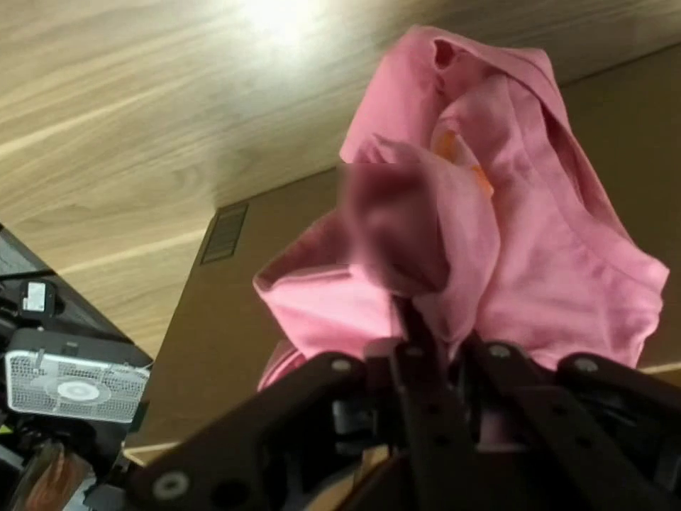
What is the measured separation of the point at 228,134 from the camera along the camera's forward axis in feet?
1.577

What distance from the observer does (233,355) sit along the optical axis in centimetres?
37.5

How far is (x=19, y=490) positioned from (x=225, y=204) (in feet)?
8.464

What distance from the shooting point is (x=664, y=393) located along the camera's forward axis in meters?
0.111

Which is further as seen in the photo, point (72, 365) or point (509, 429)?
point (72, 365)

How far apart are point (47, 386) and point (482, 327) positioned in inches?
89.91

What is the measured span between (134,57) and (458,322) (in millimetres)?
392

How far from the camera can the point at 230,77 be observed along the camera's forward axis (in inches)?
17.34

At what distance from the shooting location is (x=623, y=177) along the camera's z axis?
32.3cm

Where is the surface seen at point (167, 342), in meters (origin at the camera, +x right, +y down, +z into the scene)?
(-0.142, 0.071, 0.423)

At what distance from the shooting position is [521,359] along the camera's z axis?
12.6 centimetres

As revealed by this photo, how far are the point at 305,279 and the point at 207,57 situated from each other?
32.4 centimetres

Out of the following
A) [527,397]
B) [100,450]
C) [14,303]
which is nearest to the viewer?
[527,397]

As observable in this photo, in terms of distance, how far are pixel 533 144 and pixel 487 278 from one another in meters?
0.050

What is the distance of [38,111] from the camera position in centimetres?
47.9

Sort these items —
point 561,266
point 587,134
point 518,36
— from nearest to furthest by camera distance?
point 561,266 → point 587,134 → point 518,36

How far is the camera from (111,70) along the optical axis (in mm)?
445

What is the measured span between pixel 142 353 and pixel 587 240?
2.060 meters

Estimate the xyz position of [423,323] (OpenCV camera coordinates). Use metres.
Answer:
(0.023, 0.019, 0.146)

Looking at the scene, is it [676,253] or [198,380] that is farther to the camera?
[198,380]

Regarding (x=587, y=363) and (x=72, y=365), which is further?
(x=72, y=365)

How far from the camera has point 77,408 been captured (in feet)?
7.196

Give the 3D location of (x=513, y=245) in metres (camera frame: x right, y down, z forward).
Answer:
(0.058, -0.003, 0.175)
